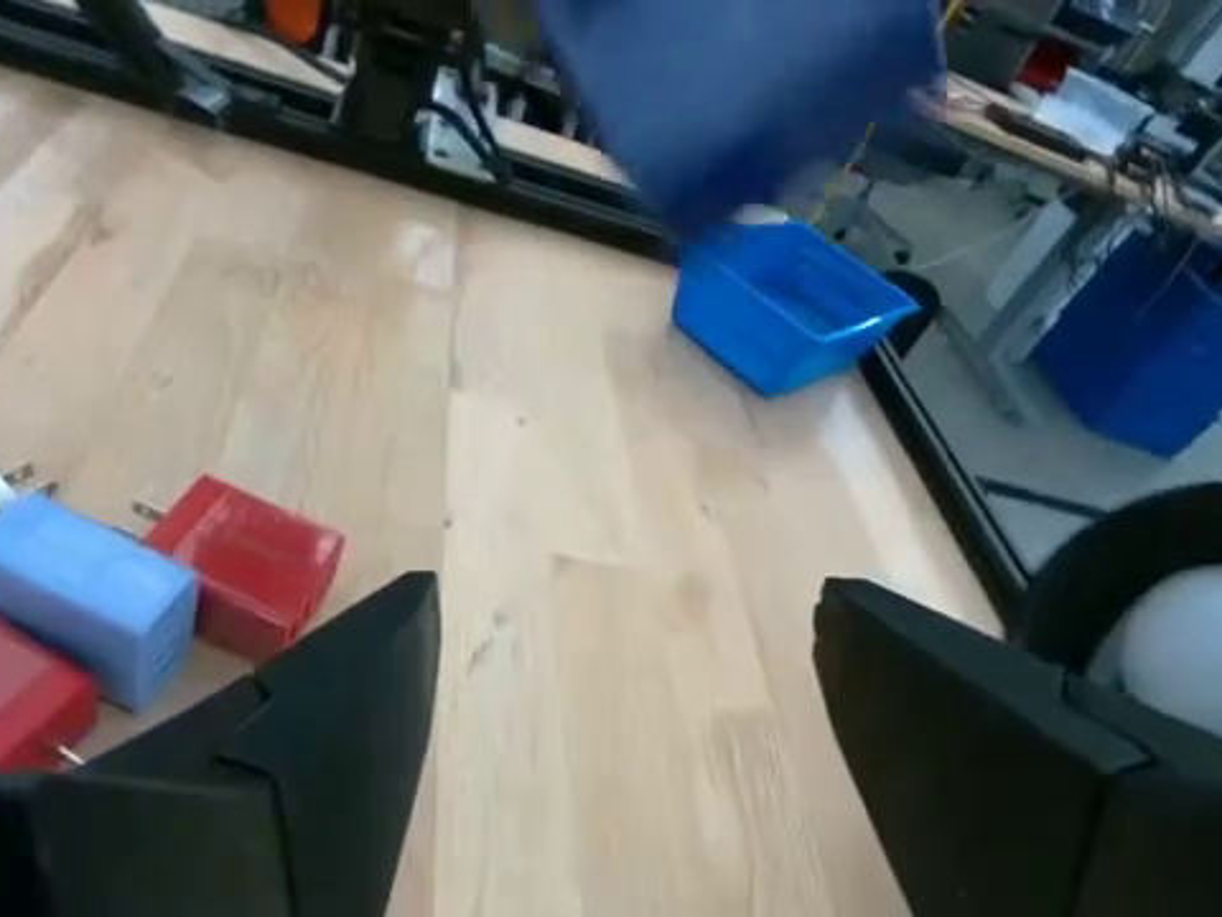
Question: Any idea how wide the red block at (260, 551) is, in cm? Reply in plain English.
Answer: To grasp the red block at (260, 551), the gripper must open about 5.8 cm.

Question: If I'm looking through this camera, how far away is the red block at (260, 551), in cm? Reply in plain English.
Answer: From the viewpoint of this photo, the red block at (260, 551) is 27.3 cm away.

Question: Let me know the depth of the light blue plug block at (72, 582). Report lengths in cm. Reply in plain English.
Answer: The distance between the camera and the light blue plug block at (72, 582) comes out to 22.4 cm.

